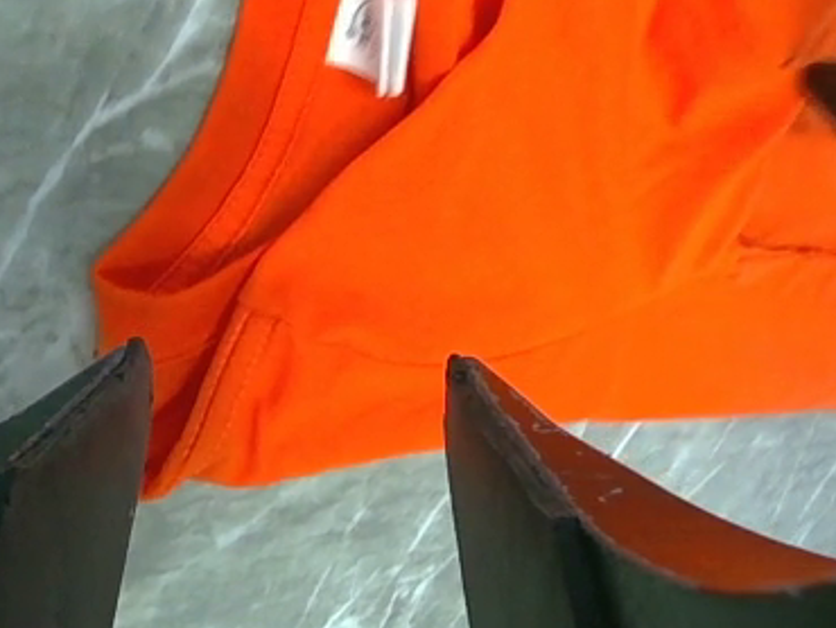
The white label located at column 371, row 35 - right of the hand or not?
yes
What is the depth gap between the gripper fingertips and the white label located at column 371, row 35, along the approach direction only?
The white label located at column 371, row 35: 12.1 cm.
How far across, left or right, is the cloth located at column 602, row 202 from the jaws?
For the cloth located at column 602, row 202: 9.6 cm right.
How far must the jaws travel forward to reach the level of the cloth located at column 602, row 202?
Looks like 12.7 cm.
